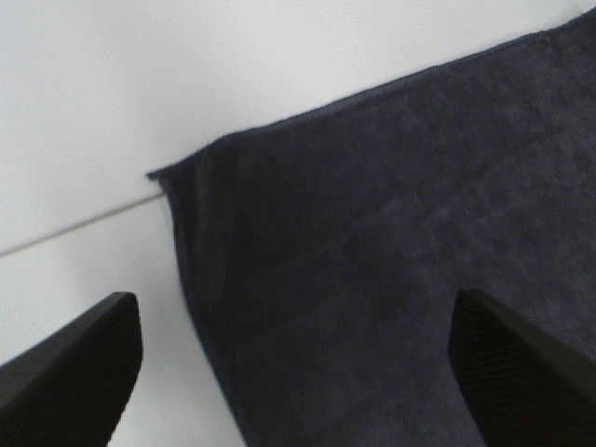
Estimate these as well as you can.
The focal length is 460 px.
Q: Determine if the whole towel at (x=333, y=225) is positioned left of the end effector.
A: No
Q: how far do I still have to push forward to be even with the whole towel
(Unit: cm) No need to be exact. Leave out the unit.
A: 13
